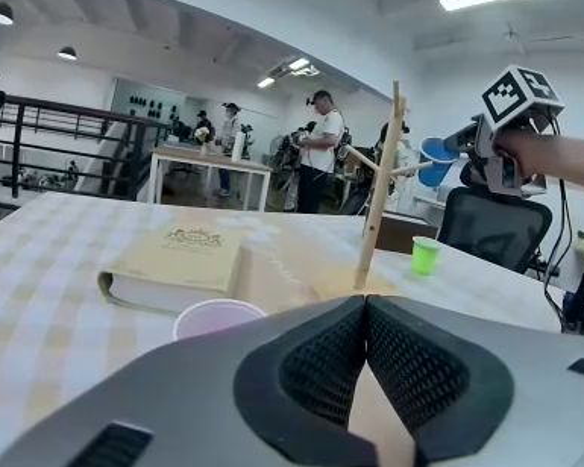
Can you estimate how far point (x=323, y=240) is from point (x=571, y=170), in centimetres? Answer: 56.2 centimetres
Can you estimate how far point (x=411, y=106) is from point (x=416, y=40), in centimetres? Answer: 123.3 centimetres
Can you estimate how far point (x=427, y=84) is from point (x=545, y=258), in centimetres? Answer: 345.2 centimetres
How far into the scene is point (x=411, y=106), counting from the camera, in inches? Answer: 126.1 inches
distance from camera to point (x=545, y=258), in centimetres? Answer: 182.9 centimetres
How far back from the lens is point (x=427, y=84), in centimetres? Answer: 298.1 centimetres
